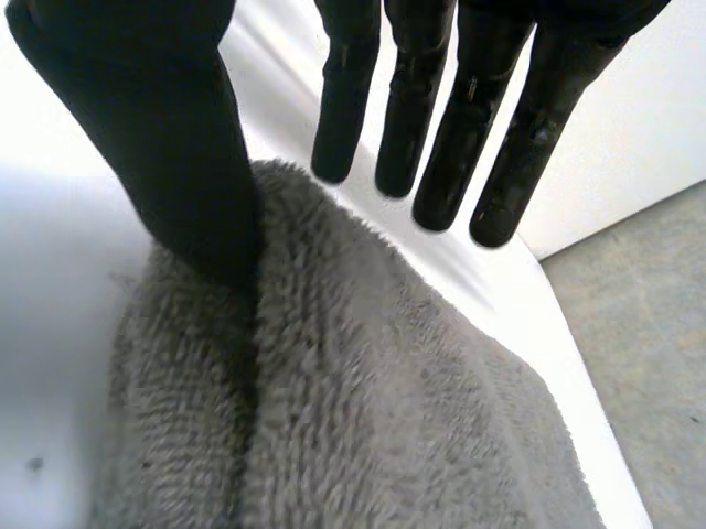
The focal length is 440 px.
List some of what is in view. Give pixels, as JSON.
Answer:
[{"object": "towel", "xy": [385, 419]}]

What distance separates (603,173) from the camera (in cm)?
71.7

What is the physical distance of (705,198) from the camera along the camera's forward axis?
28.18 inches

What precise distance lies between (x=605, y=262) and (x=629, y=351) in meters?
0.176

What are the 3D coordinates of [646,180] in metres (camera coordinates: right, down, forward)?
(0.501, -0.136, 0.724)

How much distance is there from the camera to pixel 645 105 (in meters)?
0.637

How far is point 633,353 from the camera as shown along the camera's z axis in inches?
26.01

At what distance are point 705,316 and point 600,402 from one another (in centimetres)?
19.3

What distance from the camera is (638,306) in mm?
694

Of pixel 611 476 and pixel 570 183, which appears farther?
pixel 570 183

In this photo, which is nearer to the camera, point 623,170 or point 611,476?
point 611,476

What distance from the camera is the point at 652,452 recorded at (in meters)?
0.578

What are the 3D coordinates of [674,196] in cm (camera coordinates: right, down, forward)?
(56.6, -11.2, 74.9)

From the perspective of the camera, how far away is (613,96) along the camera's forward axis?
62.8cm

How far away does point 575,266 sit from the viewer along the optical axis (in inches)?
32.01

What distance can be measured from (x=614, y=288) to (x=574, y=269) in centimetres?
8.7

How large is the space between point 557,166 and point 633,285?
237mm
